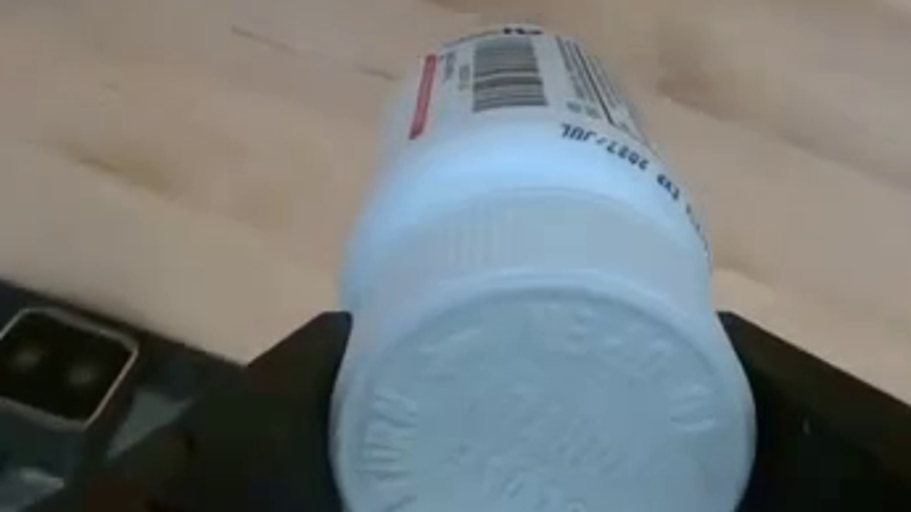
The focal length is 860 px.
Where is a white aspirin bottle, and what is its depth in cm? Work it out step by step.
Position in the image: (539, 339)
Endpoints: (352, 320), (719, 320)
Size in pixels = 719 - 352 = 367 px
True size ~ 3.8 cm
Distance = focal length * true size / size in pixels = 860 * 3.8 / 367 = 8.9 cm
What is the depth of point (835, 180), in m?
0.263
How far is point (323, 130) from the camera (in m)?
0.270
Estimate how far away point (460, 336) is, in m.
0.084
